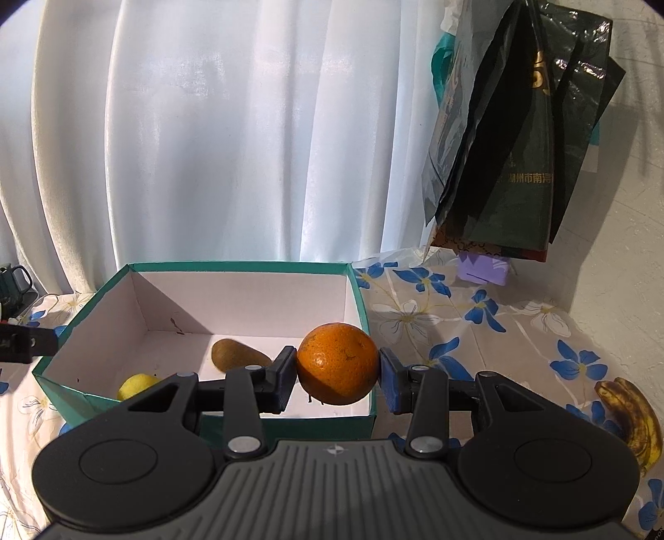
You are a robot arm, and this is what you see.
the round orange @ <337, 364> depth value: 0.113 m
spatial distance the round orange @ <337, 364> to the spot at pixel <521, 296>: 0.500 m
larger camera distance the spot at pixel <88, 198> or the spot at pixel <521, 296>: the spot at pixel <521, 296>
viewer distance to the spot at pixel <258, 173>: 0.472 m
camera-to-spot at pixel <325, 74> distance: 0.410 m
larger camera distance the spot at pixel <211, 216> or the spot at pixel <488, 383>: the spot at pixel <211, 216>
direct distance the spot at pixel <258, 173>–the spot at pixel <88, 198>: 0.302 m
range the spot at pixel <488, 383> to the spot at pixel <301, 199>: 0.481 m
